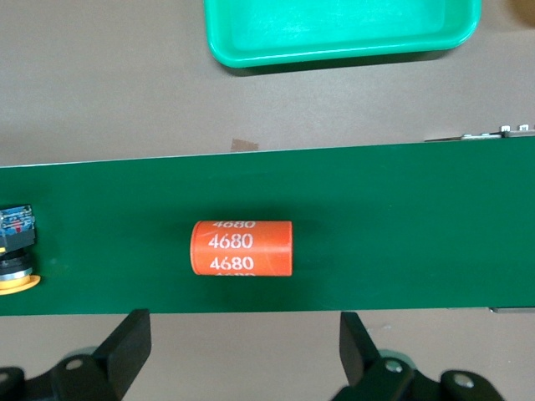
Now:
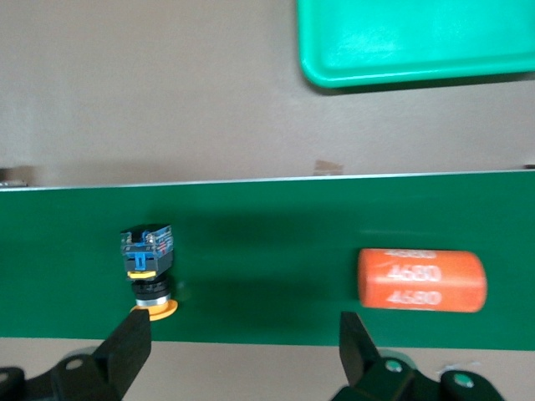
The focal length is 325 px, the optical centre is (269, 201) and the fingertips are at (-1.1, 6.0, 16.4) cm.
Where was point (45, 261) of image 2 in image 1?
out of view
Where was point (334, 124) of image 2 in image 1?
[247, 104]
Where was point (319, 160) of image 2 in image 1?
[235, 139]
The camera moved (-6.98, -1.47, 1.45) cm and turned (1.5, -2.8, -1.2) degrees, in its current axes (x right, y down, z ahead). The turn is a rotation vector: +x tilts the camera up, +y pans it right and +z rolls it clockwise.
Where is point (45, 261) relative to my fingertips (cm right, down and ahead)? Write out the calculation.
In image 1: out of view, so can't triangulate
Depth ≈ 30.5 cm
Right of the camera ≈ -21.3 cm
Down from the camera ≈ 5.6 cm
From the fingertips = (right, down, depth) - fingertips = (-21.3, 5.6, 30.5) - (-1.1, 6.0, 16.4) = (-20.2, -0.4, 14.1) cm
Between the fingers? no
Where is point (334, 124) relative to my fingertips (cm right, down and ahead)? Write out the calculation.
In image 1: (247, 104)
Lens distortion: small
With the camera's turn undone = (247, 104) rotated by (-1.5, 2.8, 1.2) degrees = (265, 113)
Parallax in x = 265 - 334 = -69 px
Pixels from centre = 265 - 269 = -4 px
Depth = (focal length · move right - pixels from centre · move ahead) / parallax = (325 · (-6.98) - (-4) · 1.45) / (-69) = (-2268.5 - (-5.8)) / (-69) = -2262.7 / (-69) = 32.8 cm
Right of the camera = (x - centre x) · depth / focal length = (334 - 269) · 32.8 / 325 = 6.6 cm
Down from the camera = (y - centre y) · depth / focal length = (124 - 201) · 32.8 / 325 = -7.8 cm
From the fingertips = (right, down, depth) - fingertips = (6.6, -7.8, 32.8) - (-1.1, 6.0, 16.4) = (7.7, -13.8, 16.4) cm
Between the fingers? no
